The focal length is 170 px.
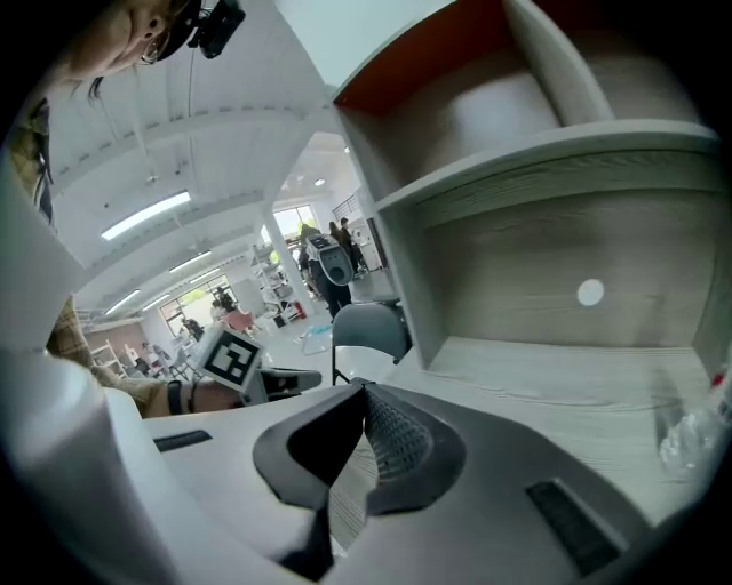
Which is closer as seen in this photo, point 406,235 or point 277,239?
point 406,235

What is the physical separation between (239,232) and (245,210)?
100.0 centimetres

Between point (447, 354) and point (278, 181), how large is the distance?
3.58 meters

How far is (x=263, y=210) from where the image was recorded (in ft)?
10.57

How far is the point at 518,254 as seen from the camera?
24.3 centimetres

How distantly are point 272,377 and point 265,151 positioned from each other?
9.797 feet

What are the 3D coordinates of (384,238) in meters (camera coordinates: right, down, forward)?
(0.029, -0.098, 0.271)

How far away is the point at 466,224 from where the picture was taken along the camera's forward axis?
284 millimetres

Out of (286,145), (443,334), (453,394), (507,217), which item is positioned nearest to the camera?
(507,217)

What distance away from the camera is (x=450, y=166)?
0.16m

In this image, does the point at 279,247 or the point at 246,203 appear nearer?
the point at 246,203

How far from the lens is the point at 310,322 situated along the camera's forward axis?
3.21 m

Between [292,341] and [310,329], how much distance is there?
366mm

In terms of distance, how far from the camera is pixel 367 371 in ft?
4.76

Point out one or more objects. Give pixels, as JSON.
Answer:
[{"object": "bottle", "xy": [686, 440]}]

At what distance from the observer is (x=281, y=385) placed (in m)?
0.22

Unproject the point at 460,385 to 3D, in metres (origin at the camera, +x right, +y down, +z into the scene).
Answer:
(0.176, 0.165, 0.281)

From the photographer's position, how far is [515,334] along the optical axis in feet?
0.99
